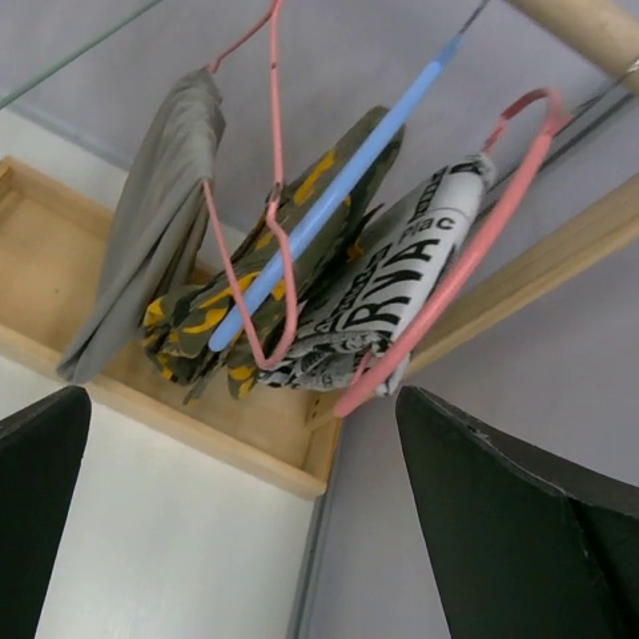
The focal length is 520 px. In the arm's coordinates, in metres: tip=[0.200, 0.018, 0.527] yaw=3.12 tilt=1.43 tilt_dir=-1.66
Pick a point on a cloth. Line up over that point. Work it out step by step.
Cloth: pixel (161, 213)
Spot straight below the gripper: (48, 570)
Error right in the image: about 0.010 m
Error up in the image: about 0.234 m
Image right, in the arm's axes = (cos(yaw), sin(yaw)) = (cos(3.12), sin(3.12)) = (-1.000, 0.022)
Image up, in the arm's axes = (-sin(yaw), cos(yaw)) = (-0.022, -1.000)
Move = error right * image right + error up * image up = 0.010 * (-1.000, 0.022) + 0.234 * (-0.022, -1.000) = (-0.015, -0.234) m
New position = tip + move = (0.200, 0.018) + (-0.015, -0.234) = (0.185, -0.216) m
Distance to move = sqrt((-0.015)^2 + (-0.234)^2) = 0.234 m
Lined up to begin with (within 0.02 m)? 0.234 >= 0.02, so no
